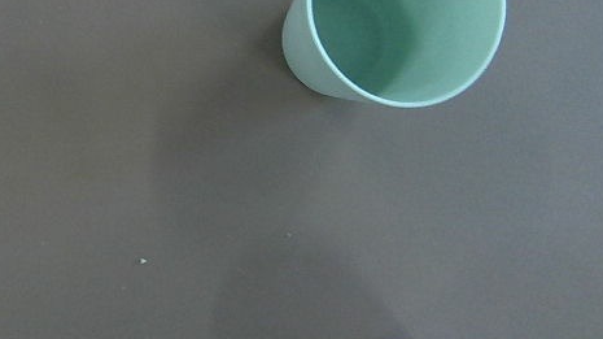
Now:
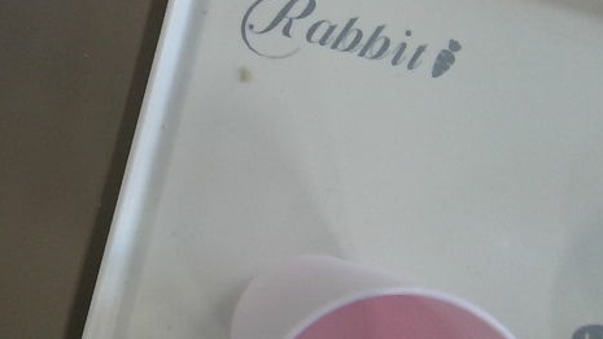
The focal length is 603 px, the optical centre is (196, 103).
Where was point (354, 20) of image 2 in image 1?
out of view
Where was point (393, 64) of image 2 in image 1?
out of view
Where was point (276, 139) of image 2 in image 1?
out of view
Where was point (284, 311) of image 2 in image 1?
out of view
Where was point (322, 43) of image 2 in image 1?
out of view
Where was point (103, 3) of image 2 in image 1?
out of view
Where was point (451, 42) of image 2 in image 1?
out of view
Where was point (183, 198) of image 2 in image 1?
out of view
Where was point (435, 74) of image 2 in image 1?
out of view
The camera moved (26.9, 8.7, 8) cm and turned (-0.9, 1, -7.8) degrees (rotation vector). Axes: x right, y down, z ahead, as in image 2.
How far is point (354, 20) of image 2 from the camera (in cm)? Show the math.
In image 1: out of view, so can't triangulate
Depth ≈ 23.7 cm
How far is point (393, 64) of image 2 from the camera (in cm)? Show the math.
In image 1: out of view, so can't triangulate
Depth ≈ 23.8 cm
